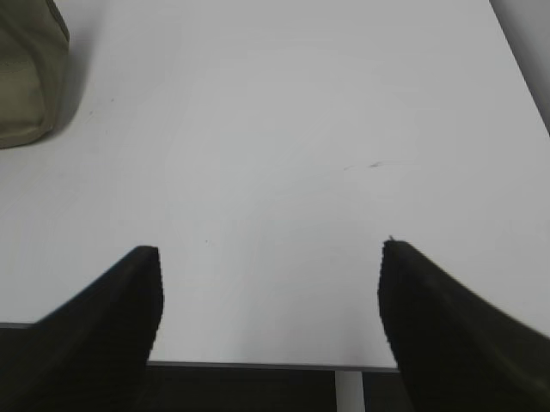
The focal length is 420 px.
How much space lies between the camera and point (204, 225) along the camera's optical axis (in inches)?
14.42

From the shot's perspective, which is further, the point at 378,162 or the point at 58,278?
the point at 378,162

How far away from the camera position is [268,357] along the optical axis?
30.8 centimetres

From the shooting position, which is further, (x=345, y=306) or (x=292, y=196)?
(x=292, y=196)

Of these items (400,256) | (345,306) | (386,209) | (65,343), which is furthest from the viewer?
(386,209)

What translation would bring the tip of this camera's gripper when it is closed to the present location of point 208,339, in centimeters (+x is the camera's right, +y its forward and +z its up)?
(-5.0, 19.4, -8.6)

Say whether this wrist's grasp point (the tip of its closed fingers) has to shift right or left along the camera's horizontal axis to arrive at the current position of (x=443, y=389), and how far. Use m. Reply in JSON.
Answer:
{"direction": "right", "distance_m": 0.034}

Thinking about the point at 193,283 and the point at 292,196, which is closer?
the point at 193,283

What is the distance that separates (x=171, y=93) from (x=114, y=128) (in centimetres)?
7.0

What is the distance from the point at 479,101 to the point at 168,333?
1.225 feet

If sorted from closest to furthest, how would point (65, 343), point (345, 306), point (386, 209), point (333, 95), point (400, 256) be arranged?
point (65, 343) → point (400, 256) → point (345, 306) → point (386, 209) → point (333, 95)

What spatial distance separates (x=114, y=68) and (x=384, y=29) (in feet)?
1.03

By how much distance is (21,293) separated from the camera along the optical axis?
0.34 meters

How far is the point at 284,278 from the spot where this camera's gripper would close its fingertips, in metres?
0.22

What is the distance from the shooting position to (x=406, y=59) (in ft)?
1.55

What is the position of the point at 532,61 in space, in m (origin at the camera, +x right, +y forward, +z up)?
(0.296, 0.492, 0.150)

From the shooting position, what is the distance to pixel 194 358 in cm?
30.8

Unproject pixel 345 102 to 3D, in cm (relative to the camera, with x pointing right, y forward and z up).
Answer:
(7.1, 44.1, 9.2)

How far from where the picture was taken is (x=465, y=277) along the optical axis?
340 millimetres

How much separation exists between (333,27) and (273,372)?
1.258 feet

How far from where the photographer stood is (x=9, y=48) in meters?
0.36

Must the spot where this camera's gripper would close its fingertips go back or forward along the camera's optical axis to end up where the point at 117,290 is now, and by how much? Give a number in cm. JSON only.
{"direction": "back", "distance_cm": 3.0}

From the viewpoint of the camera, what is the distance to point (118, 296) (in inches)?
3.55

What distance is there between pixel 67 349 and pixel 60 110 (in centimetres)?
42.7

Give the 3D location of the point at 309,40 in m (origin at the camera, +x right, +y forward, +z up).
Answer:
(0.038, 0.493, 0.174)

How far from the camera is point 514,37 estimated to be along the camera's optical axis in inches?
20.54

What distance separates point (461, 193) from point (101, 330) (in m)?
0.36
